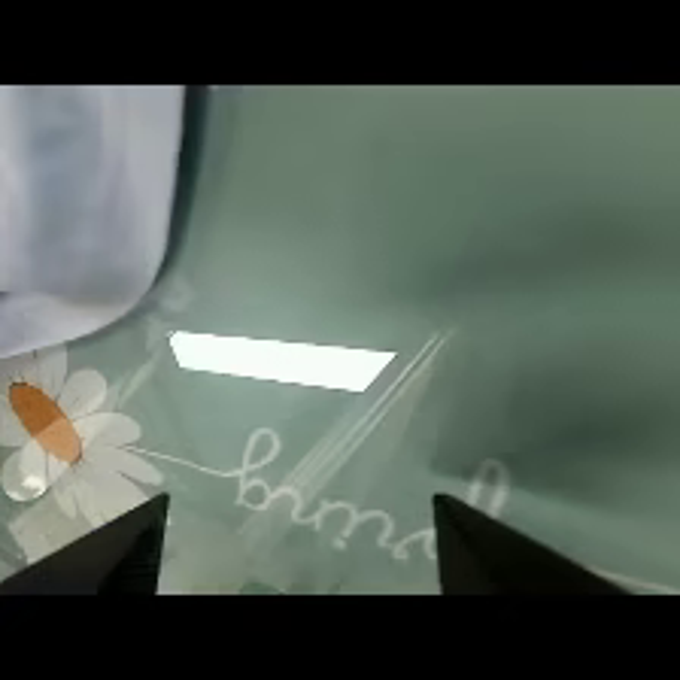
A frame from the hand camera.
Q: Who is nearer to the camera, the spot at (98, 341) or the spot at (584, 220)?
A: the spot at (584, 220)
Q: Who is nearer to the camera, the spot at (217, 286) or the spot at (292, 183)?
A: the spot at (292, 183)
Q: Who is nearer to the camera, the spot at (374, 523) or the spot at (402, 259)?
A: the spot at (402, 259)
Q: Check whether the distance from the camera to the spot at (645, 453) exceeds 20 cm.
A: no
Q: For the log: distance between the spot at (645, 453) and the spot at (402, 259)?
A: 6.5 cm
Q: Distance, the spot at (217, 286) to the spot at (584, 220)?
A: 9.9 cm
